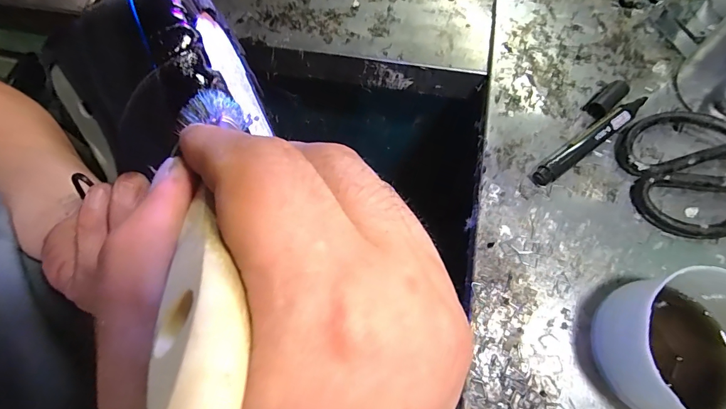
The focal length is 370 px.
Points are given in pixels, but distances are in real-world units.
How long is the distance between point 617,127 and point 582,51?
0.308ft

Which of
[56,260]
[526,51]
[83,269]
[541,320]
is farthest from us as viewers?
[526,51]

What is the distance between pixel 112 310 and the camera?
0.083 metres

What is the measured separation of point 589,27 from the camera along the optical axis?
0.366 metres

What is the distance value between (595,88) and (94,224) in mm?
398

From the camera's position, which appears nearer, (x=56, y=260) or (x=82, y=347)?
(x=56, y=260)

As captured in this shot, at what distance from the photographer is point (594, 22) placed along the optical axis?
368 mm

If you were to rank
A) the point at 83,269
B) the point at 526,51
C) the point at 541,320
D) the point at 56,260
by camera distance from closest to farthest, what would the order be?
the point at 83,269, the point at 56,260, the point at 541,320, the point at 526,51

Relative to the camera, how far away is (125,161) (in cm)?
18.5

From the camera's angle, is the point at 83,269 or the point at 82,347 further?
the point at 82,347

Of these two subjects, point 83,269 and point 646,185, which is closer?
point 83,269

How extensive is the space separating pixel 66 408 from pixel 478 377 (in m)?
0.286

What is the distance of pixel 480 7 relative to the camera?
0.389 m

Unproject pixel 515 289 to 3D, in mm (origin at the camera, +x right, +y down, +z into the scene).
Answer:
(114, 64, 280)

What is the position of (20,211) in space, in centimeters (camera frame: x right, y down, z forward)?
(-23.2, 0.4, 25.3)

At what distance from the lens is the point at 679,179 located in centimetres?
29.4

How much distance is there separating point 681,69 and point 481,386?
338 millimetres

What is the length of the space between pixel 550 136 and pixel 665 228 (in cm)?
11.1

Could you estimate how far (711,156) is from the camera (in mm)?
298

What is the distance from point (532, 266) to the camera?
0.934ft

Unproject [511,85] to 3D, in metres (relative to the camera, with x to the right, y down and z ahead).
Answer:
(0.136, -0.109, 0.343)

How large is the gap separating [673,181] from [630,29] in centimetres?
16.6

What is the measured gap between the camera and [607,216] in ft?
0.977
